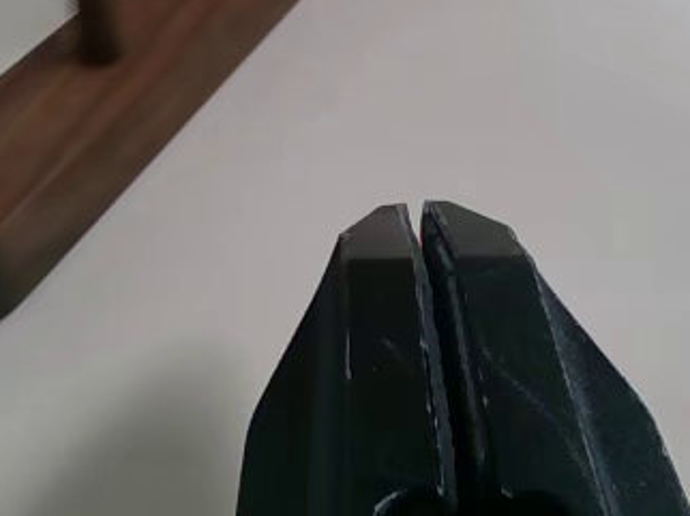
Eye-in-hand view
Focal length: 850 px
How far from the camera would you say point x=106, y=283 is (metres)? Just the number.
0.143
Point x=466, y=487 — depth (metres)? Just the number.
0.065
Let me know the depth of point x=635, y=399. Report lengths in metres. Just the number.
0.071
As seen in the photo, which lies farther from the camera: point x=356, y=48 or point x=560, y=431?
point x=356, y=48
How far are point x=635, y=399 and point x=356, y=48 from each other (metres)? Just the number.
0.135
